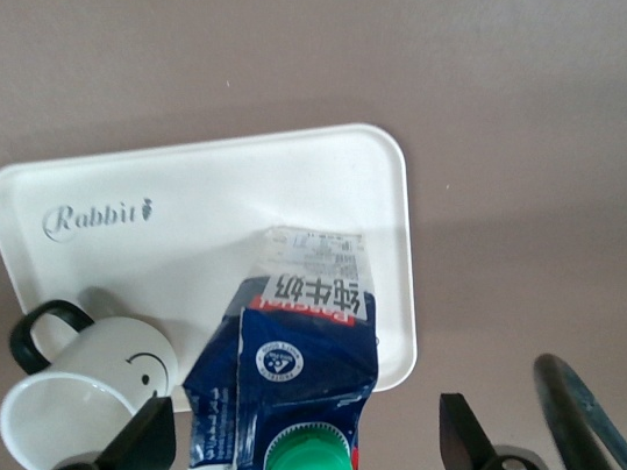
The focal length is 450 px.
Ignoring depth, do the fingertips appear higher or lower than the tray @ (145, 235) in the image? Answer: In the image, the fingertips appear lower than the tray @ (145, 235).
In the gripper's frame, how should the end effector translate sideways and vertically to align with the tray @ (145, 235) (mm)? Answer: You'd move 132 mm left and 41 mm up.
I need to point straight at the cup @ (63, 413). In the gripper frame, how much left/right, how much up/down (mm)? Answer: You'd move 186 mm left and 86 mm down.
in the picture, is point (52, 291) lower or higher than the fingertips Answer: In the picture, point (52, 291) appears higher than the fingertips.
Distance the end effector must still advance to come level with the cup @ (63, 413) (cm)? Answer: 15.3 cm from the fingertips.
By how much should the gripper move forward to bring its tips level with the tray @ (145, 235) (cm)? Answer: Approximately 18.3 cm.
